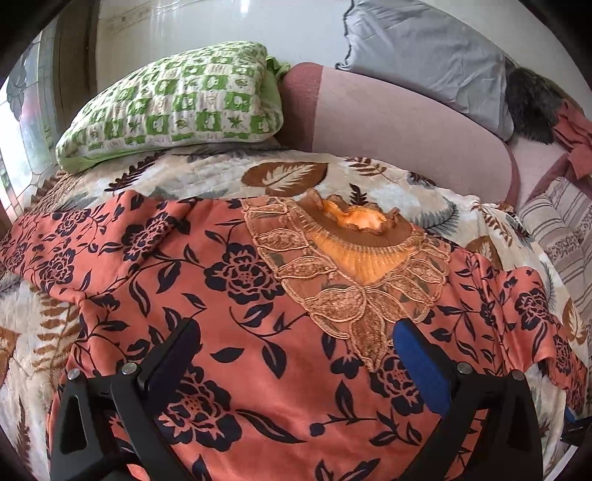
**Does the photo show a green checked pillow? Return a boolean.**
true

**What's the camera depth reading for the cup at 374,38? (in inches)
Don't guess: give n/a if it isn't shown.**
n/a

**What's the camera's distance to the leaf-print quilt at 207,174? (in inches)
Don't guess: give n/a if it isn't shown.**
12.5 inches

